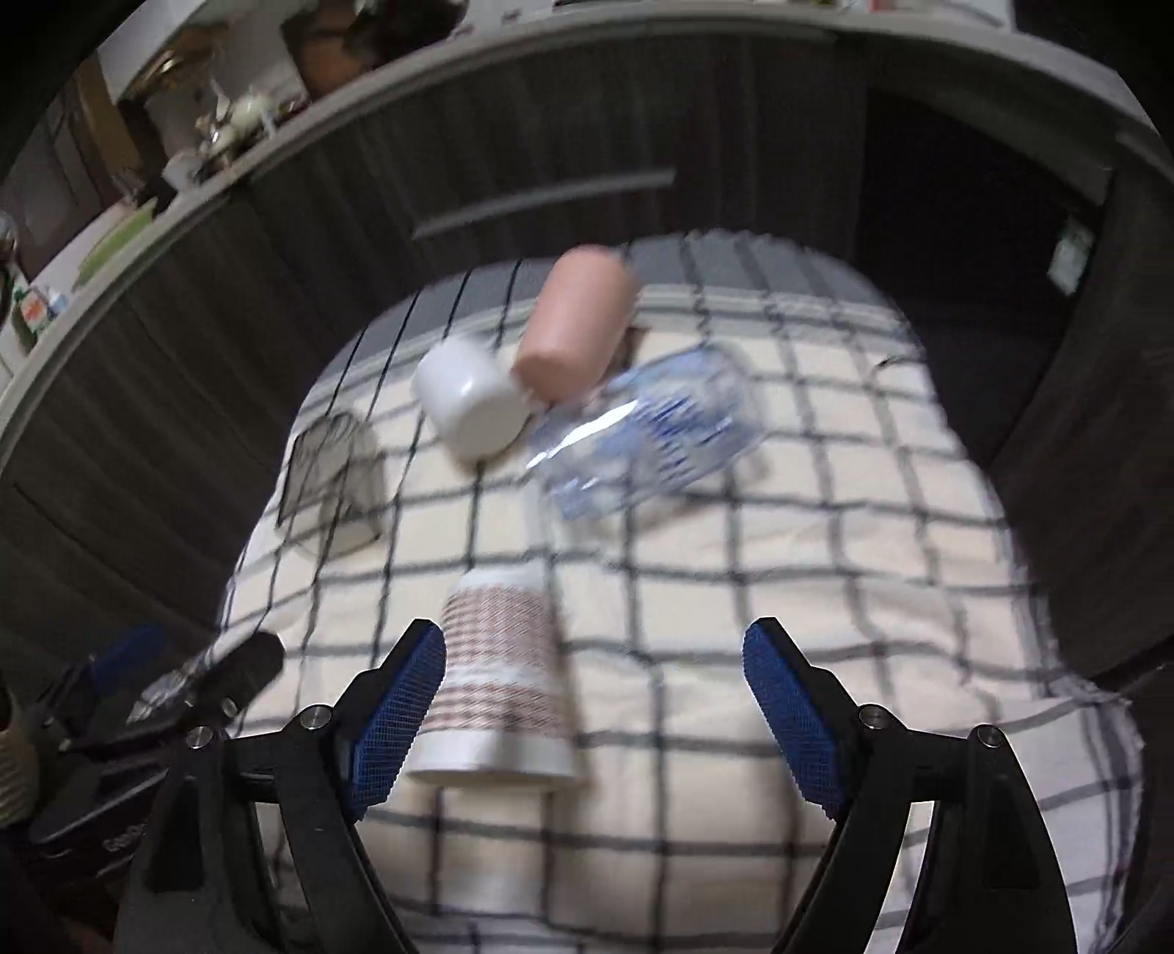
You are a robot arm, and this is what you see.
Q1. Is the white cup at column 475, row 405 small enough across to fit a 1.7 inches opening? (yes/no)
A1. no

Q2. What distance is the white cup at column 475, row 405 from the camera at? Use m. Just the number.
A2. 0.265

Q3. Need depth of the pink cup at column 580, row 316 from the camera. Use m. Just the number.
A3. 0.286

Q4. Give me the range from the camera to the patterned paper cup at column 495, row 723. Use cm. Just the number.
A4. 15.4

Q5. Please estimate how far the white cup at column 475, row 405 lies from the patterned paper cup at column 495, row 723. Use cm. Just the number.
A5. 18.4

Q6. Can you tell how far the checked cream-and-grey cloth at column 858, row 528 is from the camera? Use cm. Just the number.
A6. 22.5

